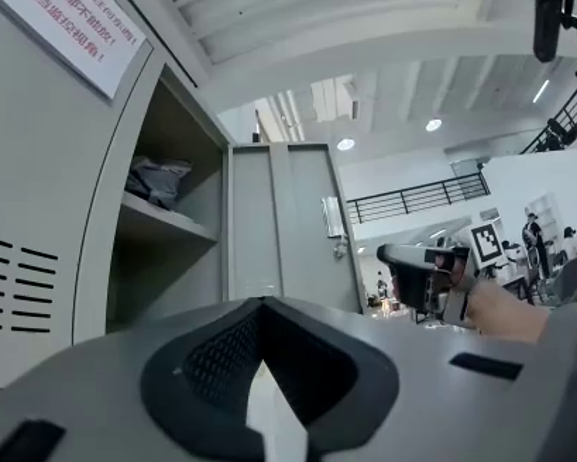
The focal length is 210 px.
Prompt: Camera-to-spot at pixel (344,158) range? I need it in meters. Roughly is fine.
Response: 6.69

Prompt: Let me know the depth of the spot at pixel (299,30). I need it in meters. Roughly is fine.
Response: 0.99

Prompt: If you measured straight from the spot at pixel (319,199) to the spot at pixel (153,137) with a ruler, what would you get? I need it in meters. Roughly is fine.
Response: 0.41

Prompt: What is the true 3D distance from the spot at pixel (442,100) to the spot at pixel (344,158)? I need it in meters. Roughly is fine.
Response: 3.35

